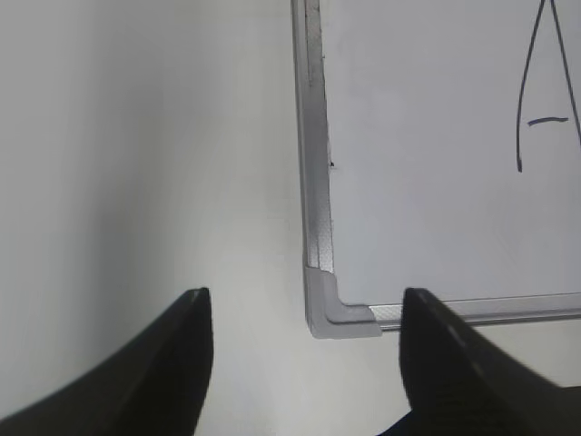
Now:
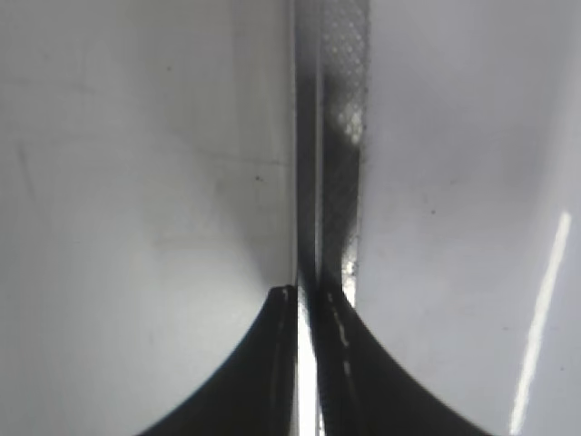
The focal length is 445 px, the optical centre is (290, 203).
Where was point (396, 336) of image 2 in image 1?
[334, 52]
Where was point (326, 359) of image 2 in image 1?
on the gripper
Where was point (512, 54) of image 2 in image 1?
out of view
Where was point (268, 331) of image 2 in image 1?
on the gripper
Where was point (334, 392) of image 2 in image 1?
on the gripper
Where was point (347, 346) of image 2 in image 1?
on the gripper
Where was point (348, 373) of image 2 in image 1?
on the gripper
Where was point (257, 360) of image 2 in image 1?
on the gripper
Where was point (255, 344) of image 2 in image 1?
on the gripper
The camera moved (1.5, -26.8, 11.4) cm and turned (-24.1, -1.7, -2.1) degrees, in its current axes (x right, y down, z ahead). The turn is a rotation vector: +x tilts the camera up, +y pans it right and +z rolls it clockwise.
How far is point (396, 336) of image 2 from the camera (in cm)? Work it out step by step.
Same point in image 1: (334, 52)
Lens distortion: small
Without the rotation = (334, 52) rotated by (24.1, 1.7, 2.1) degrees = (374, -208)
Disparity in y = -208 - 336 = -544 px
Pixels from centre = -208 - 203 = -411 px
Depth = (focal length · move down - pixels from centre · move ahead) / disparity = (445 · (-26.8) - (-411) · 11.4) / (-544) = (-11926 - (-4685.4)) / (-544) = -7240.6 / (-544) = 13.3 cm
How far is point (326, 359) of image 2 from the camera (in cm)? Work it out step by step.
Same point in image 1: it moves with the camera, so can't triangulate
Depth by eye ≈ 9.6 cm
